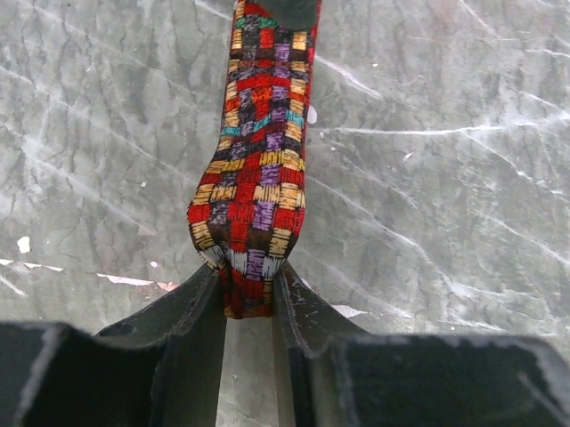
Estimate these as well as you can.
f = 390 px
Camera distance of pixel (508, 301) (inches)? It's 6.5 in away.
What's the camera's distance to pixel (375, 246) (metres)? Its depth is about 0.168 m.
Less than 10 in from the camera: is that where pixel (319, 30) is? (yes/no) yes
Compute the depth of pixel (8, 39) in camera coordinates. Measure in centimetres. Roughly 18.2 cm.
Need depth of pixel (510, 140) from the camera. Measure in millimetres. I'd say 175 mm.
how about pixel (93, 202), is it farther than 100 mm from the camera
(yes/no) yes
